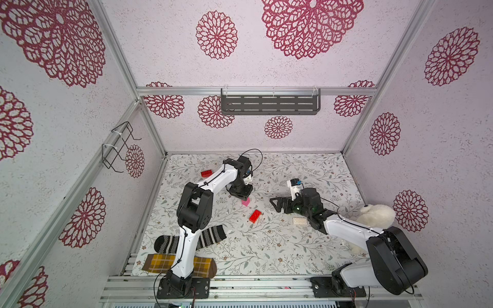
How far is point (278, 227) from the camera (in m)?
0.921
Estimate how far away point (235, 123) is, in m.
1.124
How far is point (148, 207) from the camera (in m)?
1.018
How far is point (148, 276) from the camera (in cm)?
79.2
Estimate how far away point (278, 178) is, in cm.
111.6
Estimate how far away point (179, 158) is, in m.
1.211
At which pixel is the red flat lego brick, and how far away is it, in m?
(256, 214), 0.946 m
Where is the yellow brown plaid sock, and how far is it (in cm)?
(204, 267), 80.4 cm
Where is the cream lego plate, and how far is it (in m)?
(295, 220), 0.924 m
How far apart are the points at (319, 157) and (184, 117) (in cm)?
85.4
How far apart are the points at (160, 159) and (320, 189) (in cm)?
102.2
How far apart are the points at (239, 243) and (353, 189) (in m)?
0.704
